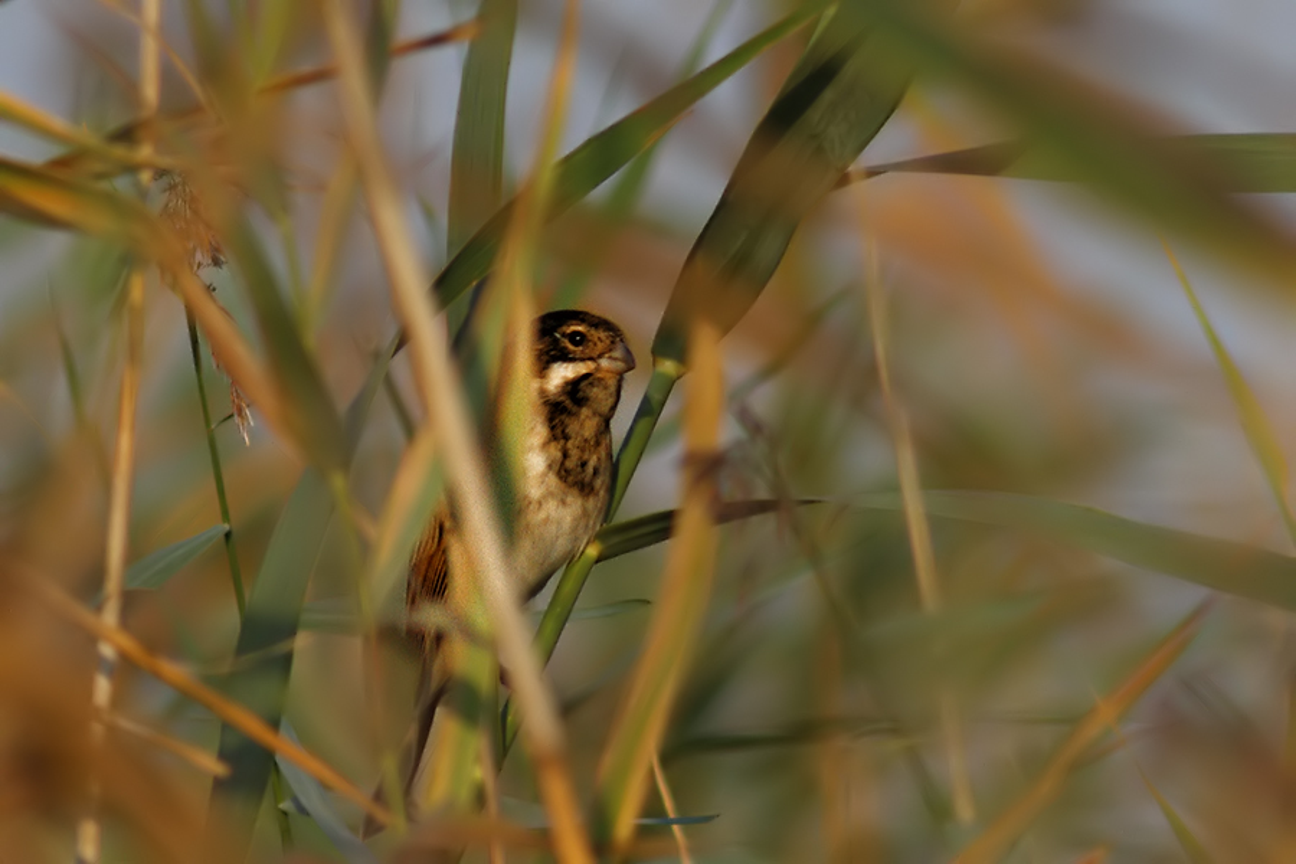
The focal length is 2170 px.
For the green stem at <228, 545> versus the foreground blurred leaf at <671, 606>, the deeper object is the green stem.
In this image, the depth of the blade of grass at <916, 530> is roughly 561 mm.
The 3D distance between pixel <782, 77> and the green stem at <228, 545> comes to 187 mm.
The distance from the camera to pixel <311, 123> is 544 mm.
The distance from the camera to pixel <992, 401> is 601 mm.
The distance between the lens and pixel <1002, 401> is 598 mm.
From the lens, pixel <782, 77> is about 542 mm away.
